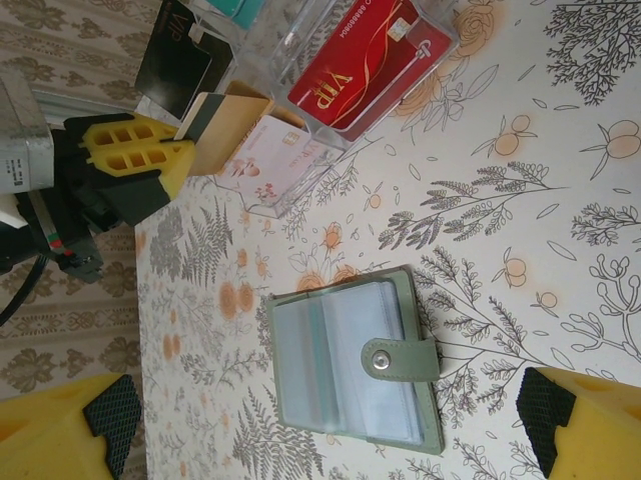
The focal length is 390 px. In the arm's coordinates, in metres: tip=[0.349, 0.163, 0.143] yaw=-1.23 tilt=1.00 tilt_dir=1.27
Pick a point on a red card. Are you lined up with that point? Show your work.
Red card: pixel (382, 47)
Spot straight below the gripper: (553, 331)
Error right in the image ≈ -0.063 m
Error up in the image ≈ 0.151 m
Image right, in the arm's axes = (cos(yaw), sin(yaw)) = (cos(-1.23), sin(-1.23)) = (0.334, -0.942)
Image up, in the arm's axes = (-sin(yaw), cos(yaw)) = (0.942, 0.334)
Move = error right × image right + error up × image up = -0.063 × (0.334, -0.942) + 0.151 × (0.942, 0.334) = (0.121, 0.110) m
Goal = tip + move = (0.349, 0.163) + (0.121, 0.110) = (0.470, 0.273) m
Length of the move = √(0.121² + 0.110²) = 0.164 m
Lined up (within 0.02 m)? 0.164 ≥ 0.02, so no
